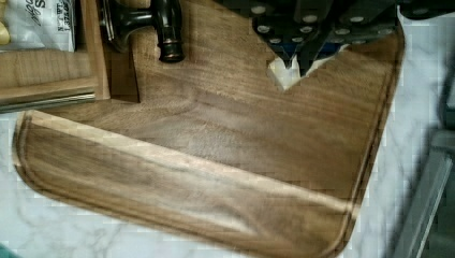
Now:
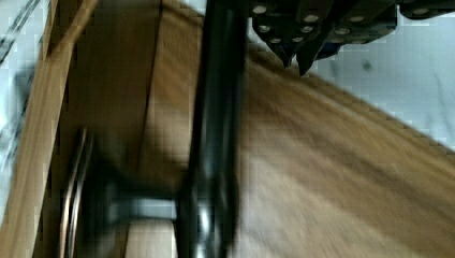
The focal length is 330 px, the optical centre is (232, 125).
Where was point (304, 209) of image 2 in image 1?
[224, 27]
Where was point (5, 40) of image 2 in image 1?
out of view
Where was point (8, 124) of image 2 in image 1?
[58, 1]
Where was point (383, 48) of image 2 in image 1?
out of view
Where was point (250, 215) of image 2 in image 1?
[197, 38]
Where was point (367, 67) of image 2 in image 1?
out of view
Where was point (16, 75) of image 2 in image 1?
out of view
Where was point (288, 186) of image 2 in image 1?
[213, 17]
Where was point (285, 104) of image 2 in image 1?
out of view
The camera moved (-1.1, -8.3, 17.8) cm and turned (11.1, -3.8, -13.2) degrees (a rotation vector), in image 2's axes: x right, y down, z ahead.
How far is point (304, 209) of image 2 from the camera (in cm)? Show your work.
Same point in image 1: (224, 27)
Lens distortion: small
Without the rotation = (224, 27) rotated by (-11.1, 3.8, 13.2) degrees = (260, 96)
Disparity in y = 96 - 209 = -113 px
Pixels from centre = 96 - 125 = -29 px
Depth = (focal length · move down - pixels from centre · move ahead) / disparity = (330 · (-8.3) - (-29) · 17.8) / (-113) = (-2739 - (-516.2)) / (-113) = -2222.8 / (-113) = 19.7 cm
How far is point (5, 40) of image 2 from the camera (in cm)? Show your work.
Same point in image 1: out of view, so can't triangulate
Estimated depth ≈ 16.2 cm
